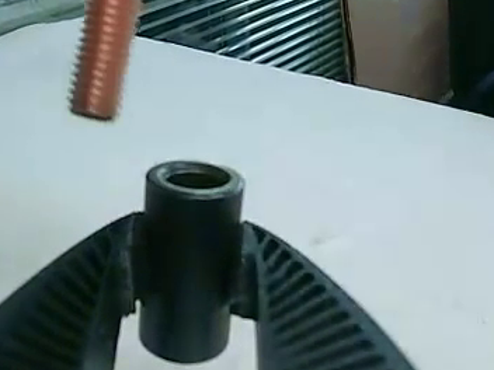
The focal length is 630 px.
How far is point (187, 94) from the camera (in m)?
0.57
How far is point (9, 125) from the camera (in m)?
0.54
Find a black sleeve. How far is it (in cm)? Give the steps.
Location: (192, 219)
Opposite edges: (179, 362), (193, 162)
Size in the image = √((193 - 179)² + (362 - 162)²) = 200 px
Real size ≈ 4.1 cm
Distance = focal length · real size / size in the image = 630 · 4.1 / 200 = 12.9 cm
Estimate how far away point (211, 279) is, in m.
0.12
